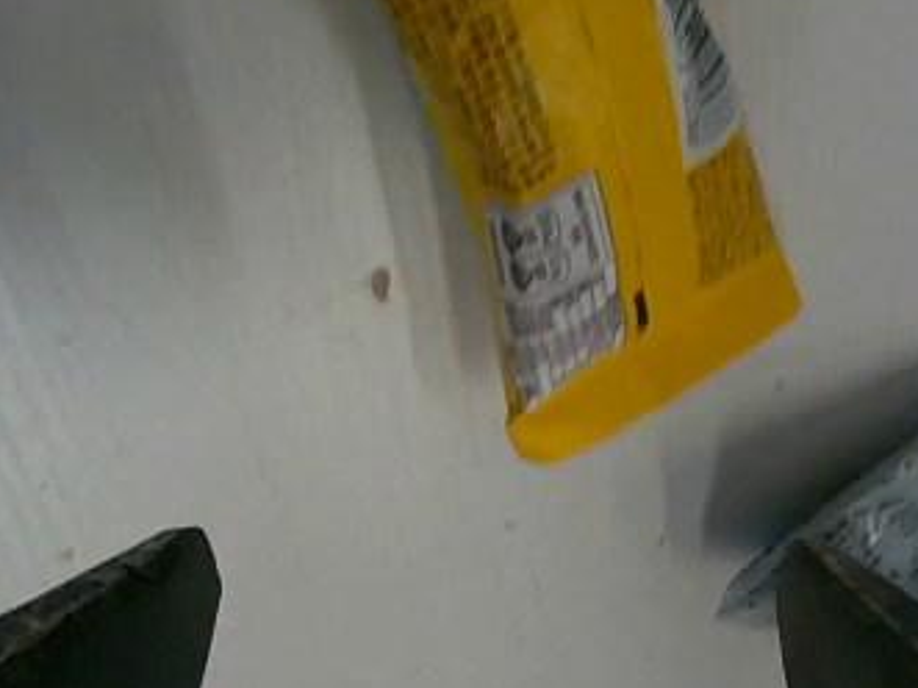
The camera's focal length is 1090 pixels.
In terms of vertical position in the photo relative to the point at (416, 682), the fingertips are further up.
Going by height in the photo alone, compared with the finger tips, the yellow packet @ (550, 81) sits higher.
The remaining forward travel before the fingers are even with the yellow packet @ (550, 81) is 6 centimetres.
